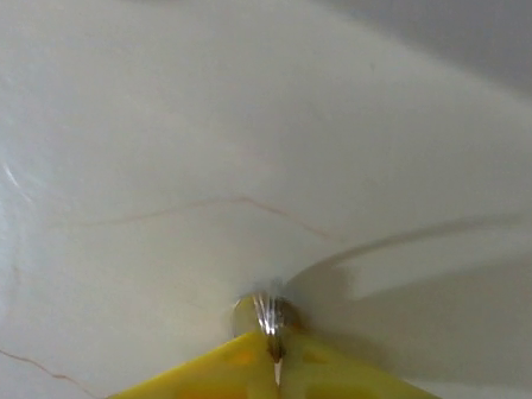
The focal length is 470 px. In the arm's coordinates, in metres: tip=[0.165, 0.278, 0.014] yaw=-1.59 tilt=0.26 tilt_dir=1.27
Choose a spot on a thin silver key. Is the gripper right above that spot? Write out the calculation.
Thin silver key: pixel (272, 315)
Spot straight below the gripper: (282, 346)
Gap right in the image ≈ -0.002 m
Gap up in the image ≈ 0.008 m
Image right, in the arm's axes = (cos(yaw), sin(yaw)) = (cos(-1.59), sin(-1.59)) = (-0.019, -1.000)
Image up, in the arm's axes = (-sin(yaw), cos(yaw)) = (1.000, -0.019)
Move = gap right × image right + gap up × image up = -0.002 × (-0.019, -1.000) + 0.008 × (1.000, -0.019) = (0.008, 0.002) m
Goal = tip + move = (0.165, 0.278) + (0.008, 0.002) = (0.173, 0.280) m
Distance to move = √(0.008² + 0.002²) = 0.008 m
Lined up (within 0.02 m)? 0.008 < 0.02, so yes
